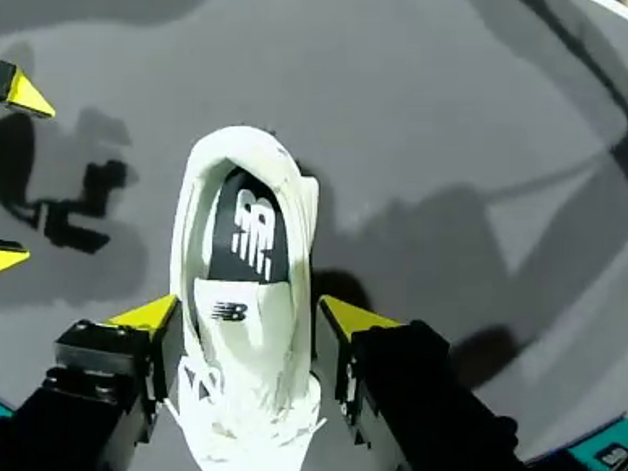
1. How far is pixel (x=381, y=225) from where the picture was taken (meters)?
I'd estimate 0.28 m.
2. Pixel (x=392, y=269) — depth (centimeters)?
28 cm or so.
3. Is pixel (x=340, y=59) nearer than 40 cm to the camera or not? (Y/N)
Y
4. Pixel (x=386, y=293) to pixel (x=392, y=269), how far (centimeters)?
Looks like 2 cm.
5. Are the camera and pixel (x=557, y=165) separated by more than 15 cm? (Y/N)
Y
